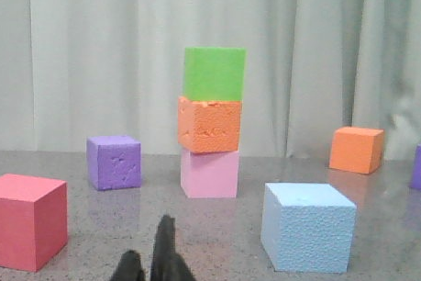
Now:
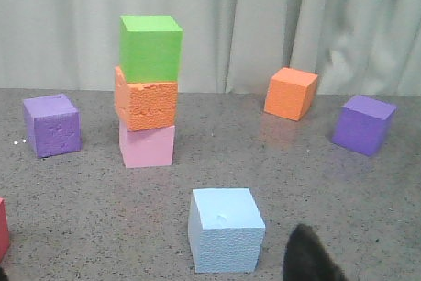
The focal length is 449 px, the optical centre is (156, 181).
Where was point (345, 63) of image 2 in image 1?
[410, 126]
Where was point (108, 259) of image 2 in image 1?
hidden
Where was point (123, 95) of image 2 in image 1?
[186, 118]
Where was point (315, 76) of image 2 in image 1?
[380, 131]
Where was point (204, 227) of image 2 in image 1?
[283, 204]
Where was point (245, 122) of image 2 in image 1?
[311, 173]
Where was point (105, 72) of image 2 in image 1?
[164, 135]
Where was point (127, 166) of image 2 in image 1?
[190, 197]
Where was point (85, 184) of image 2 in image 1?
[146, 207]
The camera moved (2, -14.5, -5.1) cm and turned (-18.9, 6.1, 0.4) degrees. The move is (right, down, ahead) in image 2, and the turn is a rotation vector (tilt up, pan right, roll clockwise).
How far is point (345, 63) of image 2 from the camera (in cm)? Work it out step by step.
Same point in image 1: (410, 126)
Lens distortion: small
With the camera's turn undone = (410, 126) rotated by (18.9, -6.1, -0.4) degrees = (371, -31)
Shift in y = -31 - 63 = -94 px
Pixels from centre = -31 - 181 = -212 px
Depth = (focal length * move down - pixels from centre * move ahead) / shift = (449 * (-14.5) - (-212) * (-5.1)) / (-94) = (-6510.5 - 1081.2) / (-94) = -7591.7 / (-94) = 80.8 cm
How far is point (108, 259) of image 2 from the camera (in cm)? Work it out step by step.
Same point in image 1: hidden, so can't triangulate
Estimated depth: about 45.2 cm
